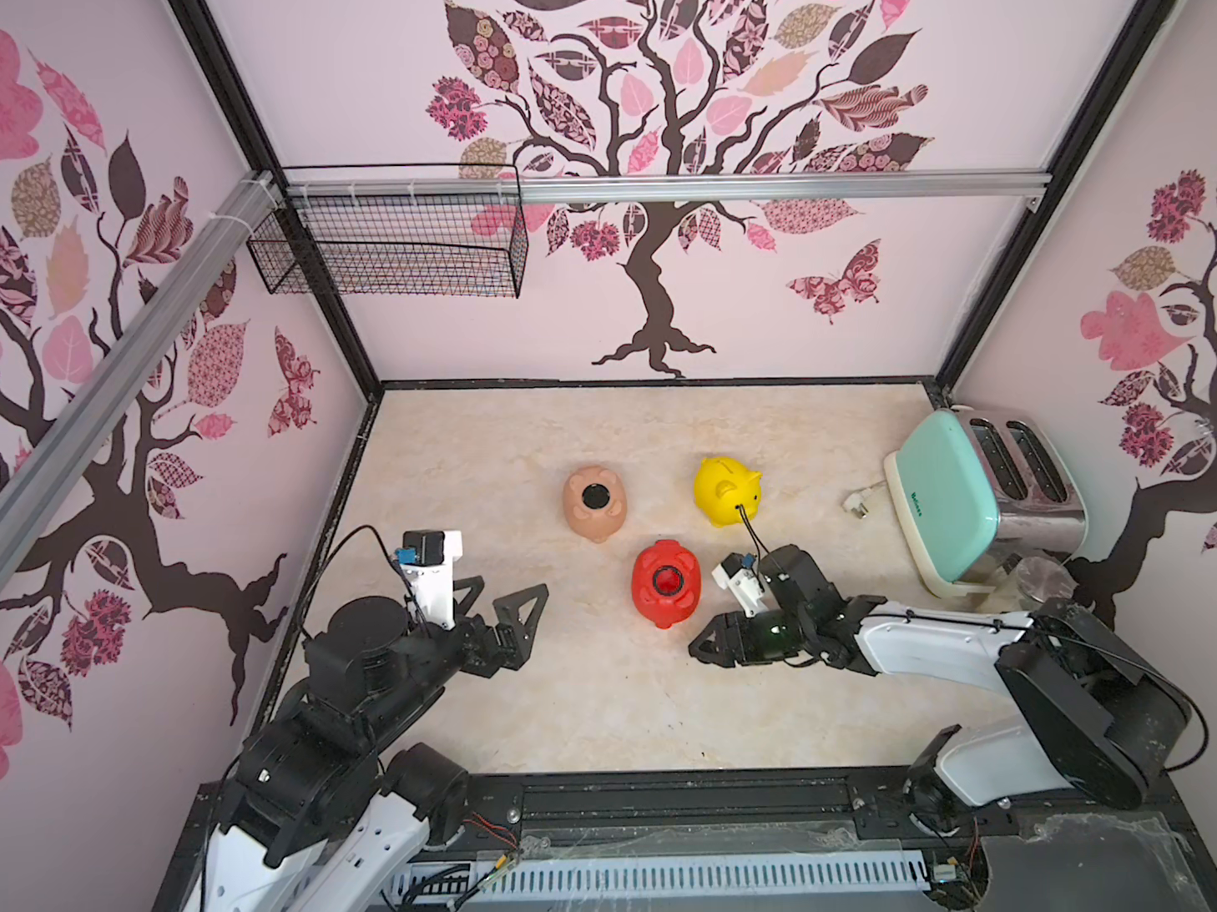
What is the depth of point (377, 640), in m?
0.46
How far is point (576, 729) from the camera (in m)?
0.82
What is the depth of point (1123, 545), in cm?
85.4
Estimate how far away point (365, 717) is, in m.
0.46
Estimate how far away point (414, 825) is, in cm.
61.6
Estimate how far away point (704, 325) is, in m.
1.21
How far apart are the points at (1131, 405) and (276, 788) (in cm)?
105.2
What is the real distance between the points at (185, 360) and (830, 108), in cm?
93.9
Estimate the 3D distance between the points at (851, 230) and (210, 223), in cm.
96.5
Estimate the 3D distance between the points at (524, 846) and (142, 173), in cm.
90.4
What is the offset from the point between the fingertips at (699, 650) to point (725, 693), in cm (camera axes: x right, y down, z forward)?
3.7, 6.2, 0.2
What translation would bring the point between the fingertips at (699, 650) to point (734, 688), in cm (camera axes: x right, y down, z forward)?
4.9, 5.6, 0.5
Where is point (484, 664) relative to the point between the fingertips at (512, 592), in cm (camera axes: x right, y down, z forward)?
-0.6, 4.3, -9.9
